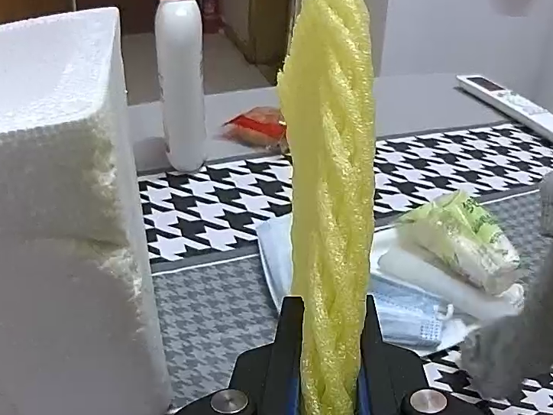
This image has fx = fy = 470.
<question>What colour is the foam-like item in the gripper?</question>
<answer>Yellow.</answer>
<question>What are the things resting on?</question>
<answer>They are on a table with a black, white and grey houndstooth-patterned covering.</answer>
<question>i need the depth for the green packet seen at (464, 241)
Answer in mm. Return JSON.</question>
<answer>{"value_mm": 284}</answer>
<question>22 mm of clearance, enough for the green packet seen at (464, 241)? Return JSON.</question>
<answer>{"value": false}</answer>
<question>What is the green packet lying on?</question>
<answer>It is lying on a white tray or plate, next to a blue face mask.</answer>
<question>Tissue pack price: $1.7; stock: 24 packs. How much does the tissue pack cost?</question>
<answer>The tissue pack costs $1.7.</answer>
